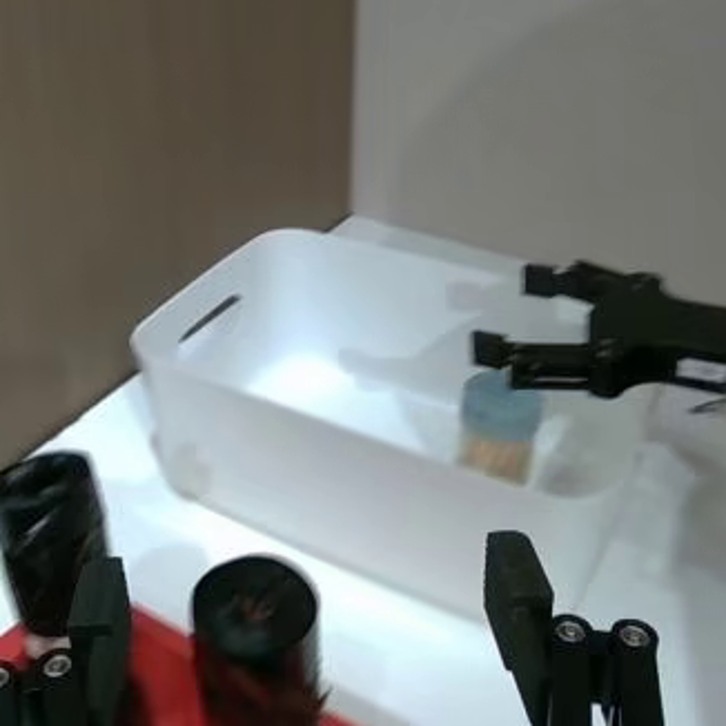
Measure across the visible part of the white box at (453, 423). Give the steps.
Physical span ≈ 30.0 cm
Edge pixels: (168, 303), (624, 495)
Span in pixels = √((624 − 168)² + (495 − 303)²) = 495 px
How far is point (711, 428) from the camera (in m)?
0.633
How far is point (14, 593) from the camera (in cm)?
36.1
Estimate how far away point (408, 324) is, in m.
0.652
